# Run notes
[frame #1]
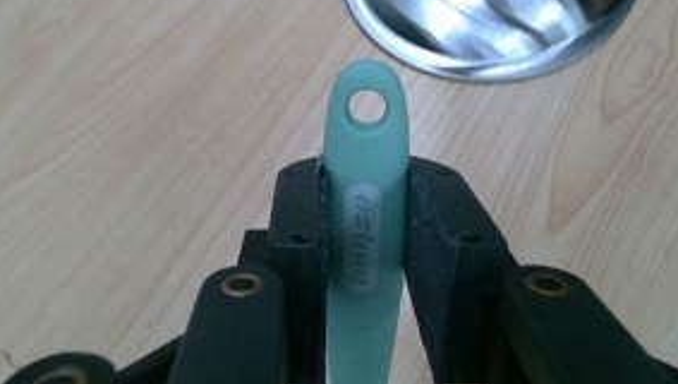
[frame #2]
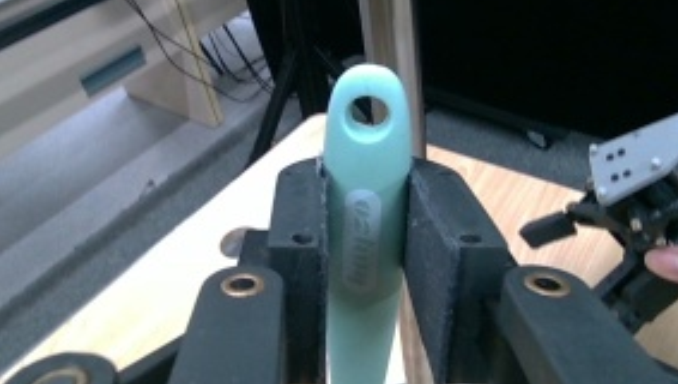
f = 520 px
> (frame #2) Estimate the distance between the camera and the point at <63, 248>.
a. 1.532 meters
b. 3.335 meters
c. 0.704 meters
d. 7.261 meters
a
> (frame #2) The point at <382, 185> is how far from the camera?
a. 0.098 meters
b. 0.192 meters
a
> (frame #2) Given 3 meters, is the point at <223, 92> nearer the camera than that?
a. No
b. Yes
b
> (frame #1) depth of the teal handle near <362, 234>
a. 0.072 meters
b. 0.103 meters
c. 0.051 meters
b
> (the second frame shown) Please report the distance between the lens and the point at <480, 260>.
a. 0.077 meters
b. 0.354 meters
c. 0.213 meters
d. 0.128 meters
a
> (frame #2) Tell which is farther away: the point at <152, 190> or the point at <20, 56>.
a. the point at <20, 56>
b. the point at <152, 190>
b
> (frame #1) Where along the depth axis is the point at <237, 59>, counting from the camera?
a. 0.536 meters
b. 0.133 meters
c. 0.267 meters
c
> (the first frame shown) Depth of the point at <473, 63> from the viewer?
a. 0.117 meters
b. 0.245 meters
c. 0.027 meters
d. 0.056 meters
b
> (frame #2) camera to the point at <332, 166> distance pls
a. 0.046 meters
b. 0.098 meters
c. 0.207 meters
b
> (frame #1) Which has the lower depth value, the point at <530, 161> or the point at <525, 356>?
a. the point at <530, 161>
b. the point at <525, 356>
b
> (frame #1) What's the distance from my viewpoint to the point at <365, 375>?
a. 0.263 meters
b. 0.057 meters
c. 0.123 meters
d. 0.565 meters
c
